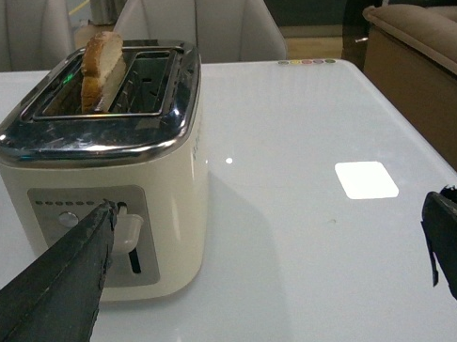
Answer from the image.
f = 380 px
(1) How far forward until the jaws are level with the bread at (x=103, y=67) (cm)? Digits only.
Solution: 24.4
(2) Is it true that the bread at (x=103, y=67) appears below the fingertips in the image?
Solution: nope
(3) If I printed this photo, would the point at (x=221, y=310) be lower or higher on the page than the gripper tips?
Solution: lower
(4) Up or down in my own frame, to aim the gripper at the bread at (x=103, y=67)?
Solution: down
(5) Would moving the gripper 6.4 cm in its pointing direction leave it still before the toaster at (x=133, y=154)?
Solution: yep
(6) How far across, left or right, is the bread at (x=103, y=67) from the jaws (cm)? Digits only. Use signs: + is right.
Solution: -11.8
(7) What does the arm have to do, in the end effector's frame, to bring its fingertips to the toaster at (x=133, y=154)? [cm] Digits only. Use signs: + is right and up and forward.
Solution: [-7.0, -7.8, 13.3]
